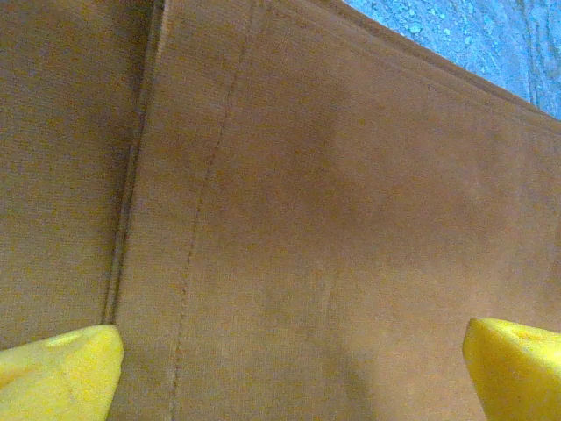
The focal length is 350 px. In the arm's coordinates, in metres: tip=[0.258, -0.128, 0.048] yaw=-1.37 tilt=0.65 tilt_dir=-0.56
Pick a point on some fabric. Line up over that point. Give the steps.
Fabric: at (345, 197)
Spot straight below the gripper: (254, 316)
Offset right in the image ≈ 0.037 m
Offset up in the image ≈ 0.040 m
Image right, in the arm's axes = (cos(yaw), sin(yaw)) = (cos(-1.37), sin(-1.37)) = (0.199, -0.980)
Image up, in the arm's axes = (-sin(yaw), cos(yaw)) = (0.980, 0.199)
Move = offset right * image right + offset up * image up = 0.037 * (0.199, -0.980) + 0.040 * (0.980, 0.199) = (0.047, -0.028) m
New position = tip + move = (0.258, -0.128) + (0.047, -0.028) = (0.305, -0.156) m
Length of the move = sqrt(0.047^2 + (-0.028)^2) = 0.055 m
Lined up to begin with (within 0.02 m)? 0.055 >= 0.02, so no
